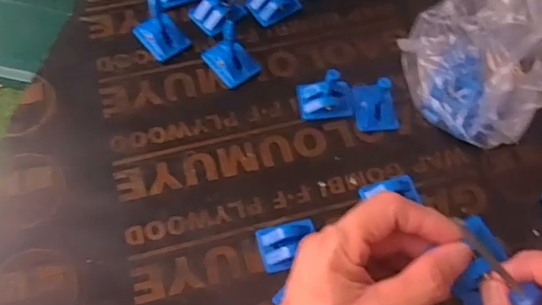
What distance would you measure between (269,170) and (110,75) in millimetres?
163

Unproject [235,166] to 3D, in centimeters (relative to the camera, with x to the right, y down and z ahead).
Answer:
(-2.9, 1.2, 44.7)

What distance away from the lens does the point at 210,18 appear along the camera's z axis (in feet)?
1.656

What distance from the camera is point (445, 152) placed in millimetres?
458

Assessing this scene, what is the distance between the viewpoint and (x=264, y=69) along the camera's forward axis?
0.488 metres

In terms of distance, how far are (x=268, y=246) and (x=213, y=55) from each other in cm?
18.1

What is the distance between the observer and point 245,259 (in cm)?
41.4

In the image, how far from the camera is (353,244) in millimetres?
311

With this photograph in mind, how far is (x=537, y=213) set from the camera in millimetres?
442

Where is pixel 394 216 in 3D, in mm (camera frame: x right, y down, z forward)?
(73, 38, 321)

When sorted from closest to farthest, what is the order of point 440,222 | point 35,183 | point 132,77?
point 440,222, point 35,183, point 132,77

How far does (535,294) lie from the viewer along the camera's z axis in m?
0.306

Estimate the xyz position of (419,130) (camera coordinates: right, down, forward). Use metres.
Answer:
(0.127, -0.019, 0.469)

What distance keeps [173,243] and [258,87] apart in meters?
0.156

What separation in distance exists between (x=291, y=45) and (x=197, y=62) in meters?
0.088

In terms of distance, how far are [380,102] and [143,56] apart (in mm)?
215

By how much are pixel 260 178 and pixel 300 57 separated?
0.125 metres

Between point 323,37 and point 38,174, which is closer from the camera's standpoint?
point 38,174

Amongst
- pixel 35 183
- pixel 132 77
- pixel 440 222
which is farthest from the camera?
pixel 132 77

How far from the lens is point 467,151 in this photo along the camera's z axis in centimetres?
45.7

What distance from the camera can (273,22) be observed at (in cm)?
51.4

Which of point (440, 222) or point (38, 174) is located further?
point (38, 174)

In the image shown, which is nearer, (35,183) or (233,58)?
(35,183)
